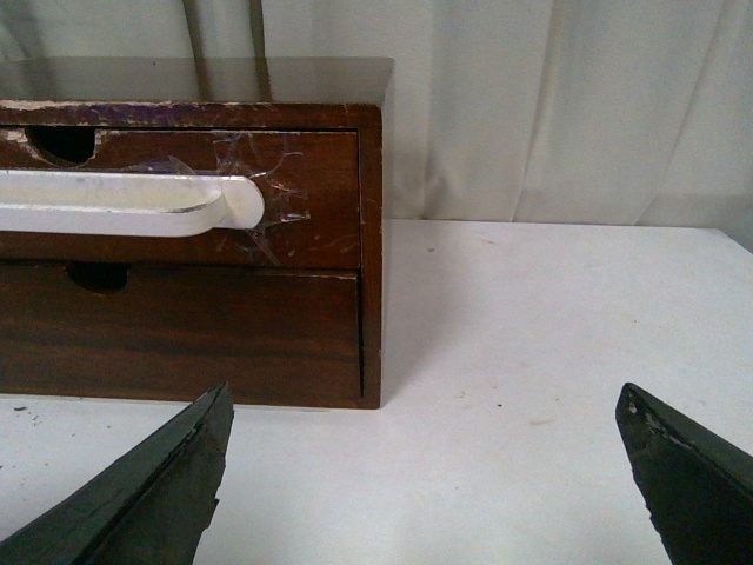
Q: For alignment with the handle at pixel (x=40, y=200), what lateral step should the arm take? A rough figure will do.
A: Left: 19 centimeters.
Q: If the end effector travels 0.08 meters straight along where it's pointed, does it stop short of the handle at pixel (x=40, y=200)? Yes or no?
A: Yes.
